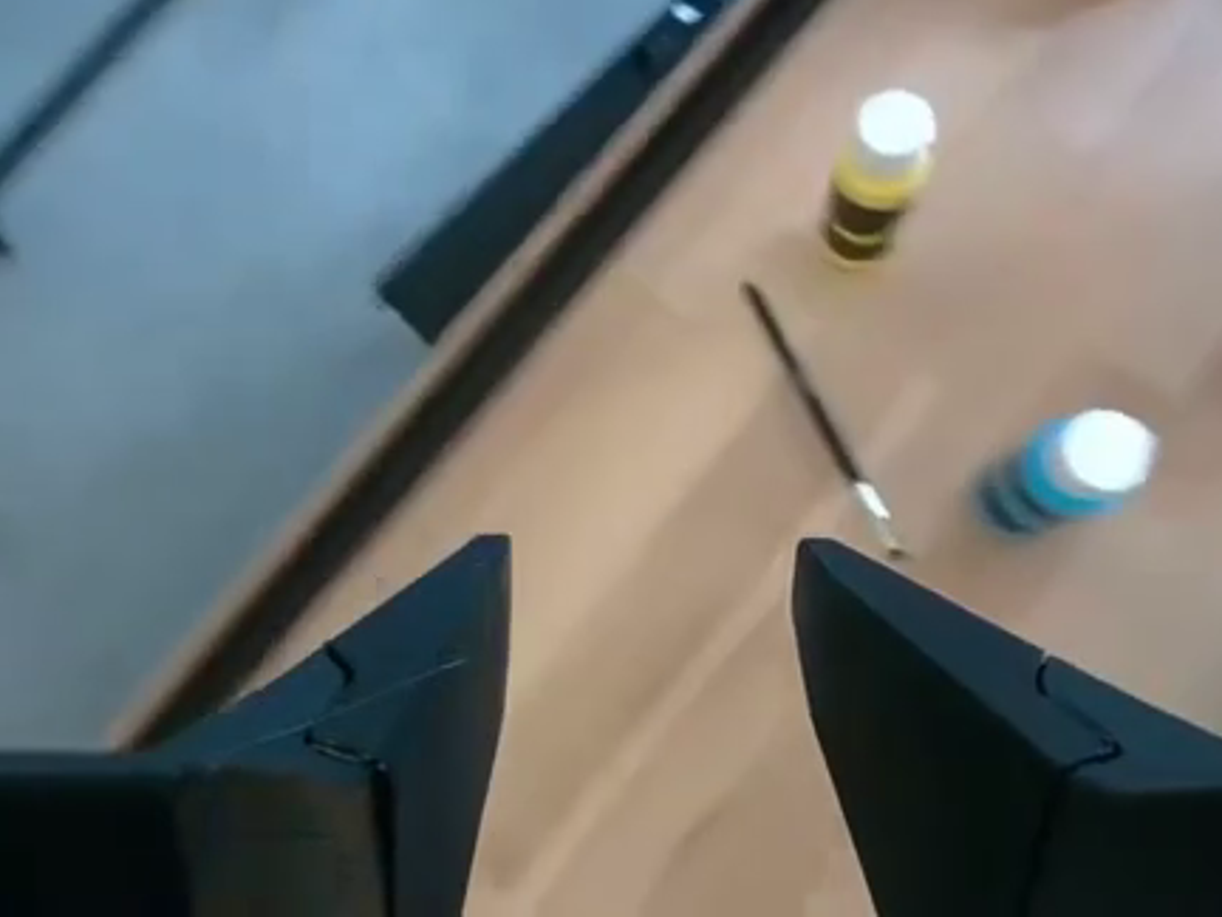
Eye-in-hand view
Q: Suppose this picture is shown in a mirrored, selfie-style preview. Does the blue paint bottle located at x=1081, y=465 appear on the left or right side of the yellow bottle located at x=886, y=162?
Options: left | right
A: left
Q: If the yellow bottle located at x=886, y=162 were turned to face the blue paint bottle located at x=1081, y=465, would it be facing to the left or right in the photo?
Options: right | left
A: right
